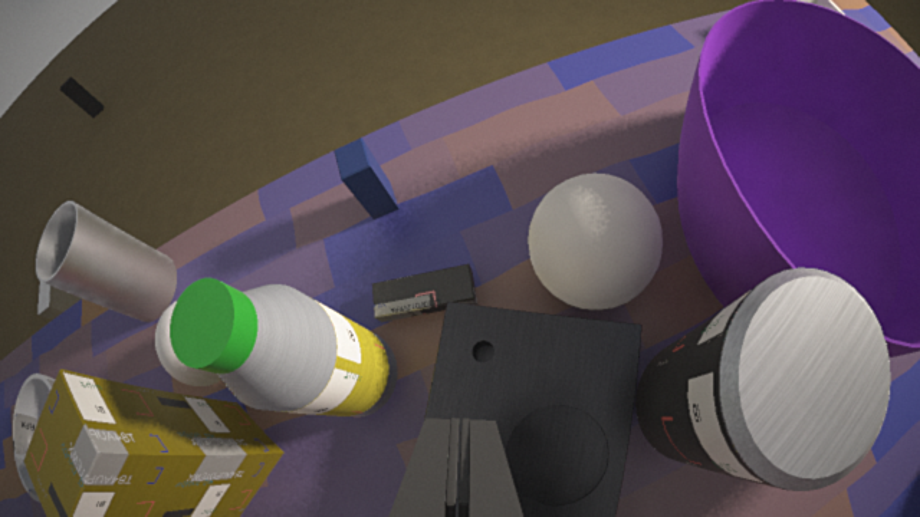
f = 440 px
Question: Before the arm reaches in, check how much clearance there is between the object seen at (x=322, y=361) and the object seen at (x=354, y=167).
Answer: 2.8 inches.

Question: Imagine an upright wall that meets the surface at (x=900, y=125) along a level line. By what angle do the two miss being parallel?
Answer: 6 deg.

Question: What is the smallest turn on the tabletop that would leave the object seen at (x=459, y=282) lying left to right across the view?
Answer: 9 deg.

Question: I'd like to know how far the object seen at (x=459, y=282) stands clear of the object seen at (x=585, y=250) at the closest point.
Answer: 1.4 inches.

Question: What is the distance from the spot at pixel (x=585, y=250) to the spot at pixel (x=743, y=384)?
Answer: 3.7 inches.

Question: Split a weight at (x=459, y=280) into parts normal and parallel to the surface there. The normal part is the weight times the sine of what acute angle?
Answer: 90 deg.

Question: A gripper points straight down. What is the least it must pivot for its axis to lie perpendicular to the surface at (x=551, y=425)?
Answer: 0 deg.

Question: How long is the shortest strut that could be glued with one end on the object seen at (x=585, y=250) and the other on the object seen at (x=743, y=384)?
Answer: 1.1 inches.

